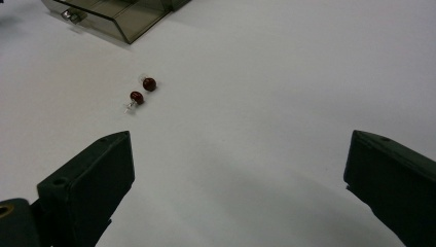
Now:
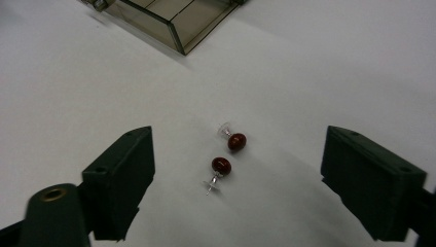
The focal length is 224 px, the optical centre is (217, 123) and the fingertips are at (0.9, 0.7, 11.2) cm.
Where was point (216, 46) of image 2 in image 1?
[153, 38]
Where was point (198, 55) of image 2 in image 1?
[140, 43]
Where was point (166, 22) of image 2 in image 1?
[110, 19]
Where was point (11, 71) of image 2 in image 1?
[9, 68]
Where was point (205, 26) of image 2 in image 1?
[145, 25]
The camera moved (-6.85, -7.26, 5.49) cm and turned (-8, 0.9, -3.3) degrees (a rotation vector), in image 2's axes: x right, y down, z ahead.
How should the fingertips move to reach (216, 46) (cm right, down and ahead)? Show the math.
Same point in image 1: (153, 38)
Lens distortion: small
Without the rotation = (153, 38) rotated by (8, -0.9, 3.3) degrees = (151, -5)
Shift in x = 151 - 216 = -65 px
Pixels from centre = 151 - 217 = -66 px
Depth = (focal length * move right - pixels from centre * move ahead) / shift = (224 * (-6.85) - (-66) * 5.49) / (-65) = (-1534.4 - (-362.34)) / (-65) = -1172.06 / (-65) = 18.0 cm
Right of the camera = (x - centre x) * depth / focal length = (216 - 217) * 18.0 / 224 = -0.1 cm
Down from the camera = (y - centre y) * depth / focal length = (46 - 123) * 18.0 / 224 = -6.2 cm
Offset = (right, down, depth) - fingertips = (-0.1, -6.2, 18.0) - (0.9, 0.7, 11.2) = (-1.0, -6.9, 6.8) cm
Between the fingers? no
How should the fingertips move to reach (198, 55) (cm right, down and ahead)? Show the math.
Same point in image 1: (140, 43)
Lens distortion: small
Without the rotation = (140, 43) rotated by (8, -0.9, 3.3) degrees = (137, 0)
Shift in x = 137 - 198 = -61 px
Pixels from centre = 137 - 217 = -80 px
Depth = (focal length * move right - pixels from centre * move ahead) / shift = (224 * (-6.85) - (-80) * 5.49) / (-61) = (-1534.4 - (-439.2)) / (-61) = -1095.2 / (-61) = 18.0 cm
Right of the camera = (x - centre x) * depth / focal length = (198 - 217) * 18.0 / 224 = -1.5 cm
Down from the camera = (y - centre y) * depth / focal length = (55 - 123) * 18.0 / 224 = -5.5 cm
Offset = (right, down, depth) - fingertips = (-1.5, -5.5, 18.0) - (0.9, 0.7, 11.2) = (-2.4, -6.2, 6.8) cm
Between the fingers? no
